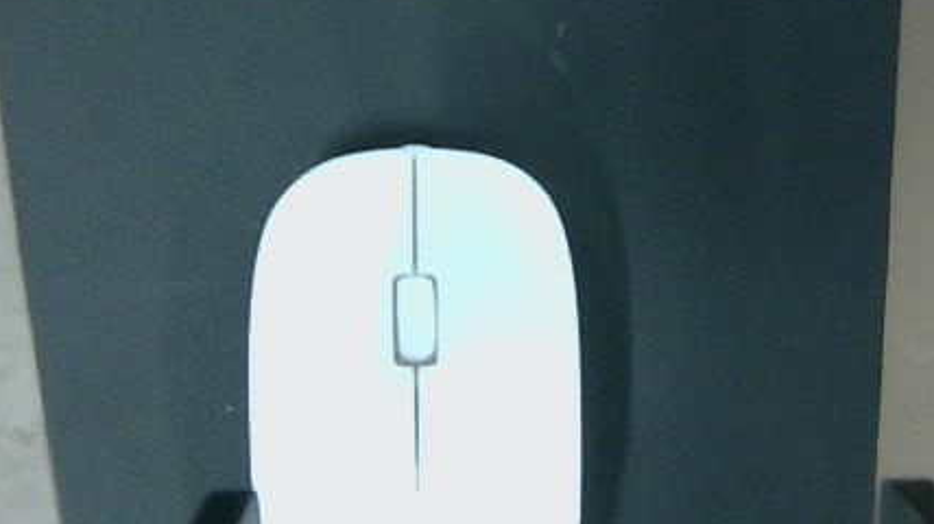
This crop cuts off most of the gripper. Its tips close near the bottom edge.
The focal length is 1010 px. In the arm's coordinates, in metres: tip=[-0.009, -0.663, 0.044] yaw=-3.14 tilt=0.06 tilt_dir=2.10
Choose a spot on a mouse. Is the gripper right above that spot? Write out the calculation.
Mouse: pixel (413, 354)
Going straight down, the gripper lands at: (555, 464)
Error right in the picture ≈ -0.024 m
Error up in the picture ≈ 0.022 m
Picture right, in the arm's axes = (cos(yaw), sin(yaw)) = (cos(-3.14), sin(-3.14)) = (-1.000, -0.002)
Picture up, in the arm's axes = (-sin(yaw), cos(yaw)) = (0.002, -1.000)
Move = error right × picture right + error up × picture up = -0.024 × (-1.000, -0.002) + 0.022 × (0.002, -1.000) = (0.024, -0.022) m
New position = tip + move = (-0.009, -0.663) + (0.024, -0.022) = (0.015, -0.685) m
Distance to move = √(0.024² + (-0.022)²) = 0.033 m
Lined up (within 0.02 m)? 0.033 ≥ 0.02, so no
